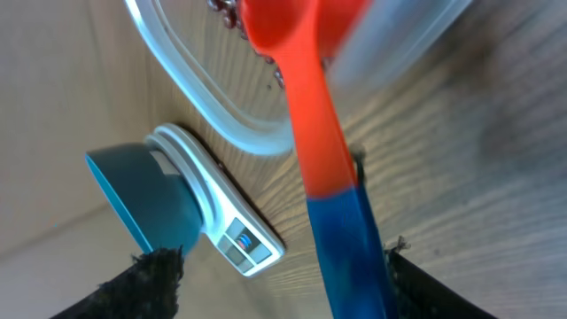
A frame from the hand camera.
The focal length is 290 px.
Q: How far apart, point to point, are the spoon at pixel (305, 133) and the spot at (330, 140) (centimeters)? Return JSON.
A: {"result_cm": 0.7}
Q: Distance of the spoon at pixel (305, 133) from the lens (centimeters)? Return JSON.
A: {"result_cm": 7.1}
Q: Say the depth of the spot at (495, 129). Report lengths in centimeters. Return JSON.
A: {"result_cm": 11.7}
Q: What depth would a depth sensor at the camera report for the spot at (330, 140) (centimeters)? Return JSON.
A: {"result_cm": 6.8}
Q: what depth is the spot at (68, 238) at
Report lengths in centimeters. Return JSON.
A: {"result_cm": 88.7}
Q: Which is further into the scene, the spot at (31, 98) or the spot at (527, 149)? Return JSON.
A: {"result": "spot at (31, 98)"}
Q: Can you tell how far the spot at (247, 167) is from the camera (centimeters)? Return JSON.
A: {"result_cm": 28.1}
